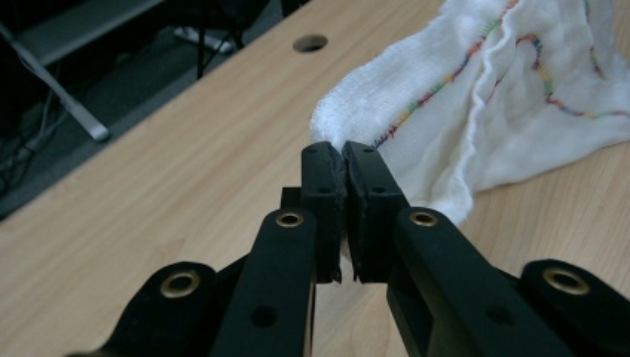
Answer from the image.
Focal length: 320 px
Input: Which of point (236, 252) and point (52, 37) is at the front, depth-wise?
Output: Point (236, 252)
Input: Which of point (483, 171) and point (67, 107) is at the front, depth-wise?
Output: Point (483, 171)
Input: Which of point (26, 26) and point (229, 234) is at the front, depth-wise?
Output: Point (229, 234)
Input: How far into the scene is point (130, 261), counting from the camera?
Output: Around 27.3 cm
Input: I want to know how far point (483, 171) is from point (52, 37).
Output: Around 193.4 cm
